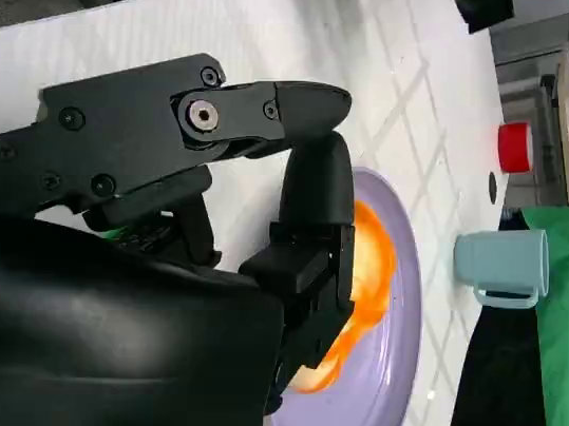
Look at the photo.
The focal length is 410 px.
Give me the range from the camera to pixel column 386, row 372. around 34.3 cm
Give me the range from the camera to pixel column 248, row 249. around 24.6 cm
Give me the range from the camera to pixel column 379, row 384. around 33.5 cm
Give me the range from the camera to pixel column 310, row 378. around 24.1 cm
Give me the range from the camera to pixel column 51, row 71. around 16.4 cm
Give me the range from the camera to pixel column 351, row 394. around 30.7 cm
